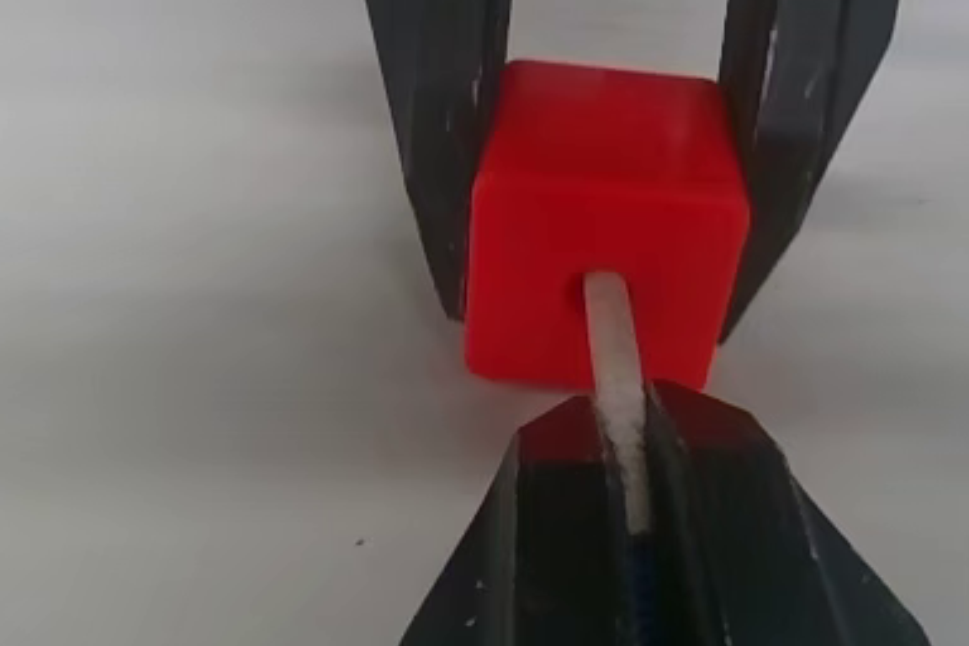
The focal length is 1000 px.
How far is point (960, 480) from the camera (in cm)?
10.9
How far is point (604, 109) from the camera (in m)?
0.111
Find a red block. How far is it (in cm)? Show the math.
Position in the image: (604, 220)
Edge pixels: (471, 215), (742, 246)
Size in pixels = √((742 - 471)² + (246 - 215)²) = 273 px
True size ≈ 2.8 cm
Depth = focal length × true size / size in pixels = 1000 × 2.8 / 273 = 10.3 cm
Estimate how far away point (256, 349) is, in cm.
11.8
